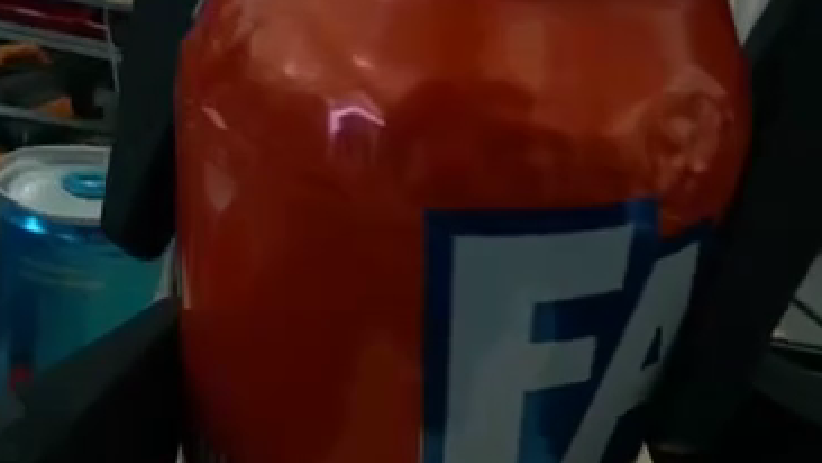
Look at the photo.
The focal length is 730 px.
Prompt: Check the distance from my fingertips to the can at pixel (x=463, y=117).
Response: 0.057 meters

